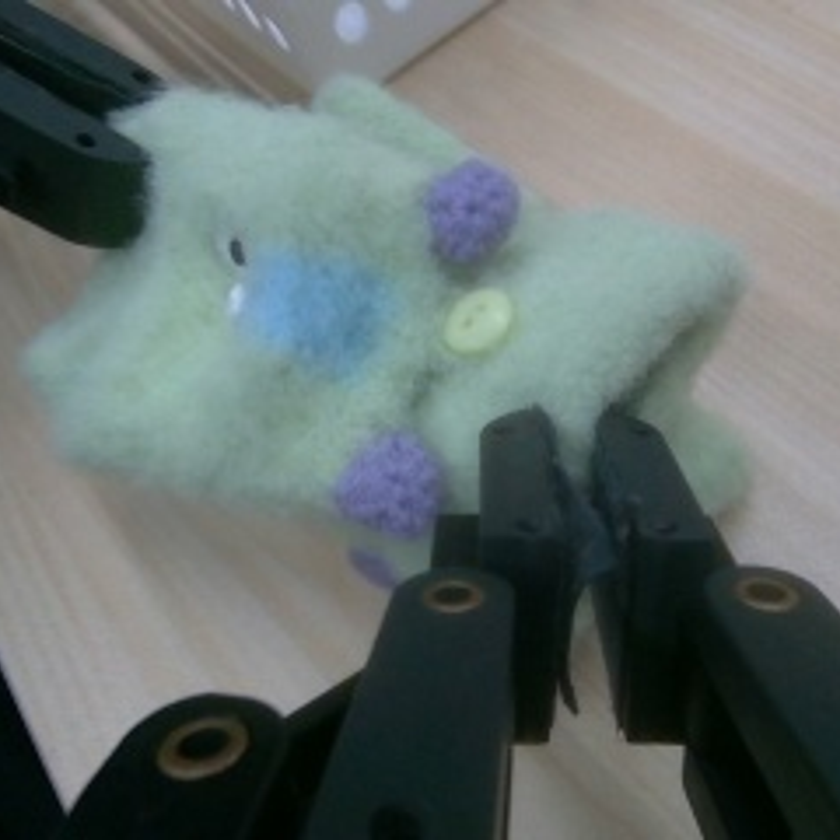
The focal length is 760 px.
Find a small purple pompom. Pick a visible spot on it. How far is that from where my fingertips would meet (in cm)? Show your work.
Where the fingertips would meet: pixel (552, 464), depth ~ 11.2 cm
Small purple pompom: pixel (474, 190), depth ~ 9.6 cm
Ahead = object depth - fingertip depth = 9.6 - 11.2 = -1.6 cm
Right of the fingertips ~ -1.1 cm
Down from the fingertips ~ -3.5 cm
Distance = sqrt(ahead**2 + right**2 + down**2) = sqrt((-1.6)**2 + (-1.1)**2 + (-3.5)**2) = 4.0 cm
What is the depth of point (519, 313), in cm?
9.4
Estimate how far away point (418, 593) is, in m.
0.068
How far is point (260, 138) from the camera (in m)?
0.109
